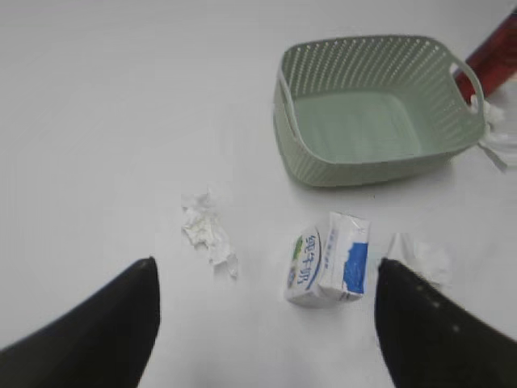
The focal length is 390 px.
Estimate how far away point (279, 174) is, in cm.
46.1
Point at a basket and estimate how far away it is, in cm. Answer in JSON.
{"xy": [370, 108], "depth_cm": 51.8}
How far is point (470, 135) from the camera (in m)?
0.427
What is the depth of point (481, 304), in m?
0.437
